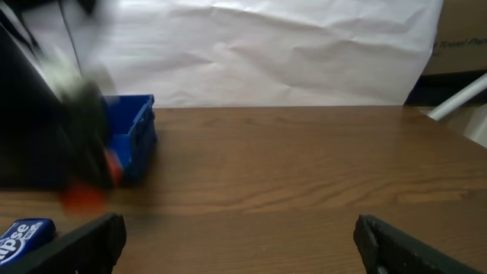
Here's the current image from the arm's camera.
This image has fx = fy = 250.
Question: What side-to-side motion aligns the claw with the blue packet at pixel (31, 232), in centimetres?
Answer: left by 22.5 centimetres

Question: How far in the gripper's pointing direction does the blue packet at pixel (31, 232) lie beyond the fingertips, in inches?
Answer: approx. 4.2 inches

